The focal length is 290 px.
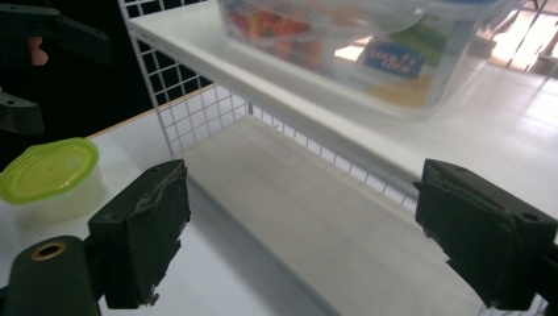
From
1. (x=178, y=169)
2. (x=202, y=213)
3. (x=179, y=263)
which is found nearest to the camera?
(x=178, y=169)

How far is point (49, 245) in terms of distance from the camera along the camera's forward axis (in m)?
0.062

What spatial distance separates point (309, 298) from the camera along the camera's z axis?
28.2cm

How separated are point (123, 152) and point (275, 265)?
0.992ft

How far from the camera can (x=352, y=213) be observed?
0.337 m

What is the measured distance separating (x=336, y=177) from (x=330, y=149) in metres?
0.226

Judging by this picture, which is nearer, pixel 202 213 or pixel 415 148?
pixel 415 148

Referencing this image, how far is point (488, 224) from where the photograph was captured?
68 millimetres

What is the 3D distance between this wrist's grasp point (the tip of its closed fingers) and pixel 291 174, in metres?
0.273

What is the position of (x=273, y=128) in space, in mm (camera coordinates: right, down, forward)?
(-8, -49, 459)

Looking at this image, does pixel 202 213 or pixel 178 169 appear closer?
pixel 178 169

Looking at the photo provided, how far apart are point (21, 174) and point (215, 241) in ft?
0.779

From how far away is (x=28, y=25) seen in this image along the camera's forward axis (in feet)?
0.703

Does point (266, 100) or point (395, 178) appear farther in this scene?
point (266, 100)

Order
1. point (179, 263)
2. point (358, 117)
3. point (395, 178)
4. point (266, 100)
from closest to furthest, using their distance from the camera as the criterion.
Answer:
point (395, 178)
point (358, 117)
point (266, 100)
point (179, 263)

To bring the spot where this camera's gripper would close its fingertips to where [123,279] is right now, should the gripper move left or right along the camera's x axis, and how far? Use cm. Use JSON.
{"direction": "left", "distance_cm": 4.6}

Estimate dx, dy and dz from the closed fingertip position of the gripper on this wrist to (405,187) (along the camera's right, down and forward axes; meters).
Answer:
(0.053, 0.006, 0.025)

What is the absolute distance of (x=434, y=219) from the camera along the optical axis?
0.087 meters

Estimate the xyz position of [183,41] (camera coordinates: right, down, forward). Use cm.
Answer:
(-8.1, -10.1, 24.4)

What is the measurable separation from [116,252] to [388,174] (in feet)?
0.399

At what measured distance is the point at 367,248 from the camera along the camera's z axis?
0.997 ft

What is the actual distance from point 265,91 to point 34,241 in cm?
34.5

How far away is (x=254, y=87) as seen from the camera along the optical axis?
0.612 feet

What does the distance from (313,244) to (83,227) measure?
28.0cm

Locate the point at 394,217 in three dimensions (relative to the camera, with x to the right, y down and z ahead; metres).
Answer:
(0.135, 0.069, 0.330)

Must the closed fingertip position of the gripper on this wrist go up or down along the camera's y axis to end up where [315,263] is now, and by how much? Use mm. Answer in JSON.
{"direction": "down", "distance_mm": 100}

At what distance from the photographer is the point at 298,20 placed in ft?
0.562
